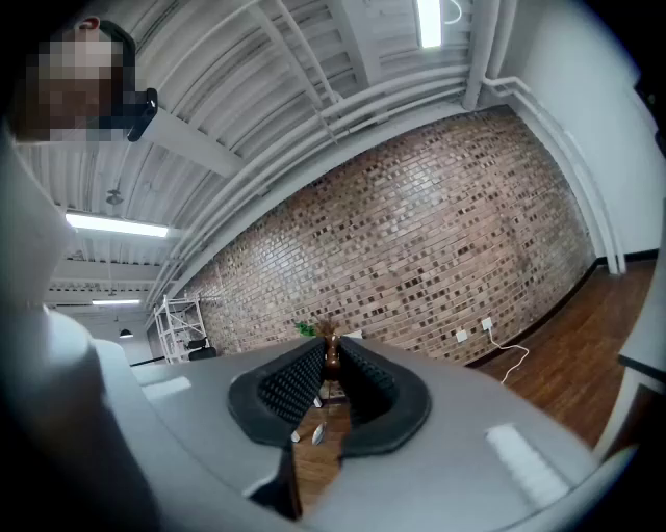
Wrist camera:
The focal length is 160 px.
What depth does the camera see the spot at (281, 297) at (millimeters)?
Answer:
1659mm.
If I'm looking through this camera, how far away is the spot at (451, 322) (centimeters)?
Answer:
108.7cm.
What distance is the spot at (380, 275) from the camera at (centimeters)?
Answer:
132.5cm.
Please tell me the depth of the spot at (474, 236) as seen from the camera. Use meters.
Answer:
1.063m.
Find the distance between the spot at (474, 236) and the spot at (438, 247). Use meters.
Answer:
0.343m.
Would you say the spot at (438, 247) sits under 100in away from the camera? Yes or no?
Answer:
Yes.
